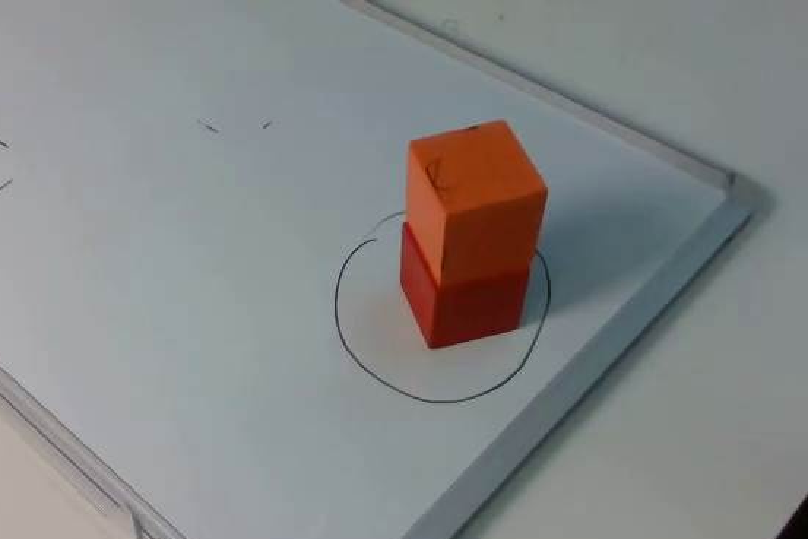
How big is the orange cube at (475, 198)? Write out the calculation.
Actual span ≈ 7.2 cm
Endpoints: (464, 129), (489, 278)
Apparent span = sqrt((489 - 464)^2 + (278 - 129)^2) = 151 px
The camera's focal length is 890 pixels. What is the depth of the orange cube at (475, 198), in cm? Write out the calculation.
Distance = focal length * actual span / apparent span = 890 * 7.2 / 151 = 42.4 cm
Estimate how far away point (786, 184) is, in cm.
55.6
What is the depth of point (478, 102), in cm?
60.1
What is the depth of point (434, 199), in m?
0.407
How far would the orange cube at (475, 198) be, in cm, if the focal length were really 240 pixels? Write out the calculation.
Distance = focal length * actual span / apparent span = 240 * 7.2 / 151 = 11.4 cm
